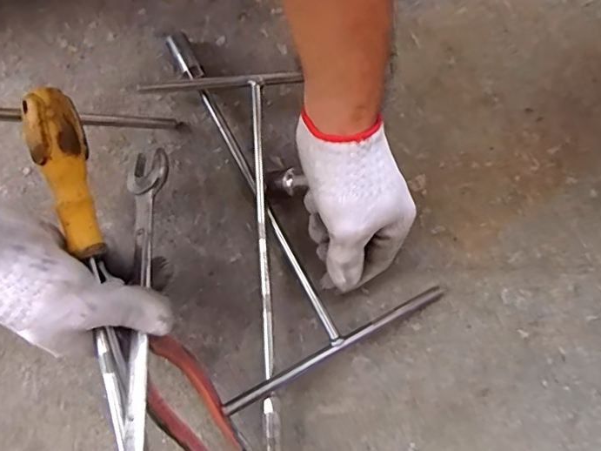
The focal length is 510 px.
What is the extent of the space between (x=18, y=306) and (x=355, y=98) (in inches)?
8.98

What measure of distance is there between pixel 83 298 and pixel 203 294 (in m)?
0.13

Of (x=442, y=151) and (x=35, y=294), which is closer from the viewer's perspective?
(x=35, y=294)

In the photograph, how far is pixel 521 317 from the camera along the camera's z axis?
42.7 centimetres

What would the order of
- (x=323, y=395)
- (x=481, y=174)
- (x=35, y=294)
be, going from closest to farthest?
(x=35, y=294) → (x=323, y=395) → (x=481, y=174)

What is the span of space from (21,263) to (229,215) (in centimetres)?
18.3

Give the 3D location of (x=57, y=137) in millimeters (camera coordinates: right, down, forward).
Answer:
(-157, -57, 323)

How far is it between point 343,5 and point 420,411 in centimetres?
30.8

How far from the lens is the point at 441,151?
453 mm

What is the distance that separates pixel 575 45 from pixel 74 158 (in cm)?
45.2

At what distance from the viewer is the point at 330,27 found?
0.939ft

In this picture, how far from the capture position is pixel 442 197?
443mm

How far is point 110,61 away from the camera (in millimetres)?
455

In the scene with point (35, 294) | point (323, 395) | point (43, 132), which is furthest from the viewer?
point (323, 395)

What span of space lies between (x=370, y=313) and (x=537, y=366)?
141 millimetres

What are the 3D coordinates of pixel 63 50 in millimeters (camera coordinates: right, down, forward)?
(-216, -160, 456)

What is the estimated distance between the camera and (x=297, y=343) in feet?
1.37

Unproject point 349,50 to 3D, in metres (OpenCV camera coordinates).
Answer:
(0.028, -0.099, 0.290)

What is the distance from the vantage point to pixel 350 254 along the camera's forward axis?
0.36m

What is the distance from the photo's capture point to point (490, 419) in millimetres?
411

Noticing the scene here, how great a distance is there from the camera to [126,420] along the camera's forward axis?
32.3 cm

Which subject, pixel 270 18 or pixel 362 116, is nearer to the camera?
pixel 362 116

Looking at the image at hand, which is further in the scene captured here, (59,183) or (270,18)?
(270,18)
